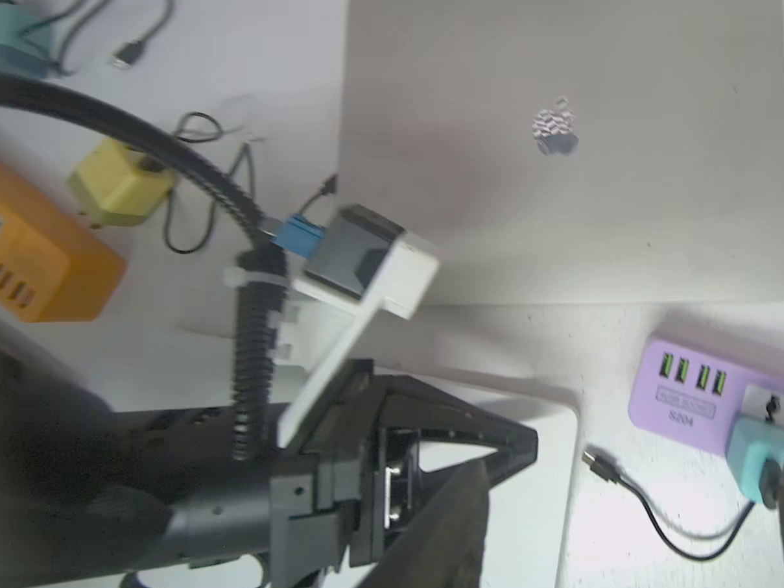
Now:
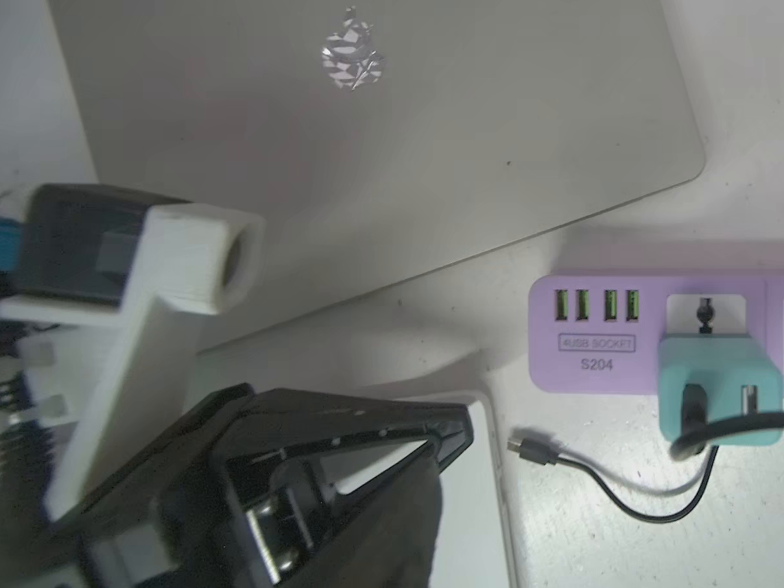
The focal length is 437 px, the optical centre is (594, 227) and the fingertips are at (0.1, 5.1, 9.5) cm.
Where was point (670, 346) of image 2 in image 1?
[744, 423]
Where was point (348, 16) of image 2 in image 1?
[559, 103]
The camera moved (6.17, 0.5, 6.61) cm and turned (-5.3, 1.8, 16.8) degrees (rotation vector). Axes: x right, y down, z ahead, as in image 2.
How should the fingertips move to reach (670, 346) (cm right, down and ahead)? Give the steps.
Same point in image 1: (744, 423)
Lens distortion: small
With the camera's turn undone = (744, 423) rotated by (5.3, -1.8, -16.8) degrees = (767, 328)
Shift in x = 767 - 670 = 97 px
Pixels from centre = 767 - 594 = 173 px
Depth = (focal length × move right - pixels from centre × move ahead) / shift = (437 × 6.17 - 173 × 6.61) / 97 = (2696.29 - 1143.53) / 97 = 1552.76 / 97 = 16.0 cm
Right of the camera ≈ 2.8 cm
Down from the camera ≈ 4.1 cm
Offset = (right, down, depth) - fingertips = (2.8, 4.1, 16.0) - (0.1, 5.1, 9.5) = (2.7, -1.0, 6.5) cm
Between the fingers? no
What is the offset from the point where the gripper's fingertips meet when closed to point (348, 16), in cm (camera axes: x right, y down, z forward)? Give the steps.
Same point in image 1: (559, 103)
Lens distortion: small
With the camera's turn undone = (559, 103) rotated by (5.3, -1.8, -16.8) degrees = (502, 76)
Shift in x = 502 - 348 = 154 px
Pixels from centre = 502 - 594 = -92 px
Depth = (focal length × move right - pixels from centre × move ahead) / shift = (437 × 6.17 - (-92) × 6.61) / 154 = (2696.29 - (-608.12)) / 154 = 3304.41 / 154 = 21.5 cm
Right of the camera ≈ -12.2 cm
Down from the camera ≈ -9.7 cm
Offset = (right, down, depth) - fingertips = (-12.2, -9.7, 21.5) - (0.1, 5.1, 9.5) = (-12.3, -14.8, 12.0) cm
Between the fingers? no
